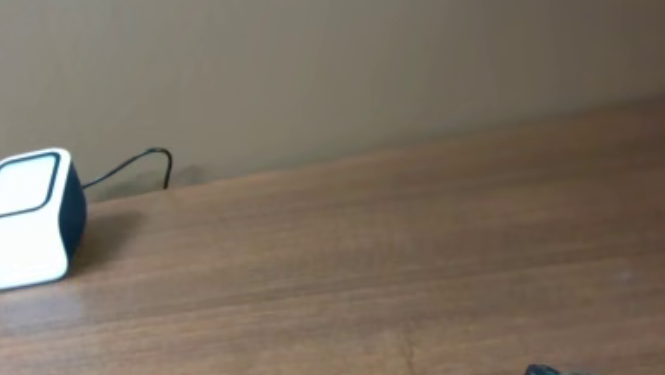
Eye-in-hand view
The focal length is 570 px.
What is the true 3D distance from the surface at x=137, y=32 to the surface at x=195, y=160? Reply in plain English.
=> 15.6 cm
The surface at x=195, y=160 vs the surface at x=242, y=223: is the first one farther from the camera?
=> Yes
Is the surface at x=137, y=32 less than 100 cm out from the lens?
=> Yes
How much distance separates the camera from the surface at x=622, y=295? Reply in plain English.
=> Approximately 38.4 cm.
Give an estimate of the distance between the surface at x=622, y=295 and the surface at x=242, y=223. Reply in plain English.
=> Close to 30.5 cm.
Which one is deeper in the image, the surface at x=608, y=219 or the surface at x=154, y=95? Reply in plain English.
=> The surface at x=154, y=95.
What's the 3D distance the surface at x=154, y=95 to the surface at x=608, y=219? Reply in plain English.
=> 44.0 cm
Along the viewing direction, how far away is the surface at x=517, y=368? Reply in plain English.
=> 34.0 cm.
